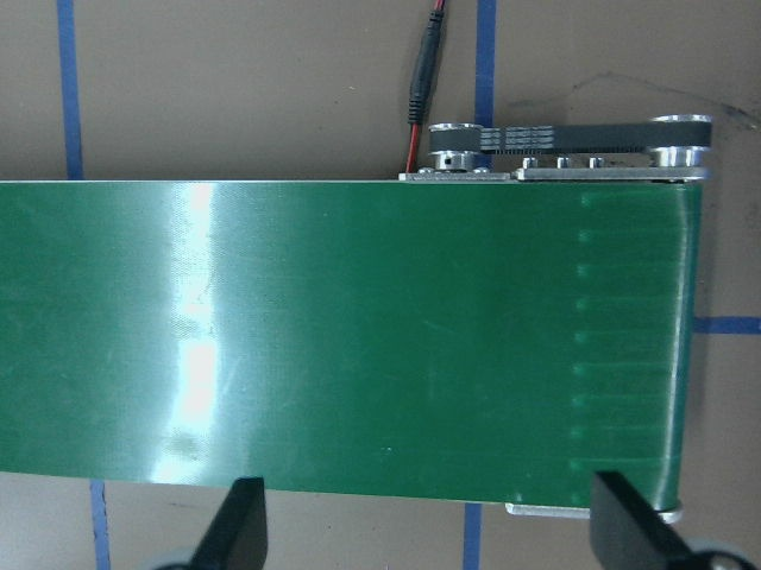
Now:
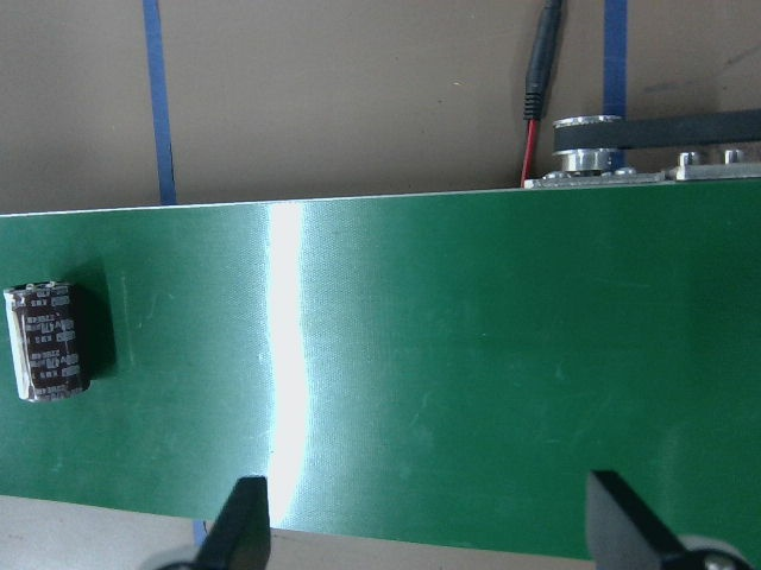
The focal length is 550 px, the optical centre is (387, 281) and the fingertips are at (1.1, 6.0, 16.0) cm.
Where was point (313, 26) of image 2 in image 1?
[222, 25]
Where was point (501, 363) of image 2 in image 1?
[377, 335]
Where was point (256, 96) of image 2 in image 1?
[166, 85]
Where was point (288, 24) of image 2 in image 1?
[198, 20]
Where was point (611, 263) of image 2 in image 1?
[469, 246]
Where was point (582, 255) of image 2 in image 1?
[445, 239]
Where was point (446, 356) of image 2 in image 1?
[332, 329]
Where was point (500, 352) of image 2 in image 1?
[377, 324]
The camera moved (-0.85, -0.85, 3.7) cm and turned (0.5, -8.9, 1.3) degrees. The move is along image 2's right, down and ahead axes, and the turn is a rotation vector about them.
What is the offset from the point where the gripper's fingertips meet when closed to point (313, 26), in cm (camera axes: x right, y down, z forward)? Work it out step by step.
Same point in image 1: (222, 25)
Lens distortion: small, but there's too little parallax to triangulate reliably
Depth: about 28.8 cm
Right of the camera = (x - centre x) * depth / focal length = (313 - 387) * 28.8 / 550 = -3.9 cm
Down from the camera = (y - centre y) * depth / focal length = (26 - 281) * 28.8 / 550 = -13.4 cm
Offset = (right, down, depth) - fingertips = (-3.9, -13.4, 28.8) - (1.1, 6.0, 16.0) = (-5.0, -19.4, 12.8) cm
If I closed now, would that point be between the fingertips? no
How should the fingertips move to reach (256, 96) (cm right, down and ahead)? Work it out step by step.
Same point in image 1: (166, 85)
Lens distortion: small
Corrected for the turn = (166, 85) rotated by (-0.5, 8.9, -1.3) degrees = (257, 104)
Parallax in y = 104 - 96 = 8 px, too small to triangulate
Depth: about 30.1 cm
Right of the camera = (x - centre x) * depth / focal length = (256 - 387) * 30.1 / 550 = -7.2 cm
Down from the camera = (y - centre y) * depth / focal length = (96 - 281) * 30.1 / 550 = -10.1 cm
Offset = (right, down, depth) - fingertips = (-7.2, -10.1, 30.1) - (1.1, 6.0, 16.0) = (-8.3, -16.1, 14.1) cm
If I closed now, would that point be between the fingertips? no
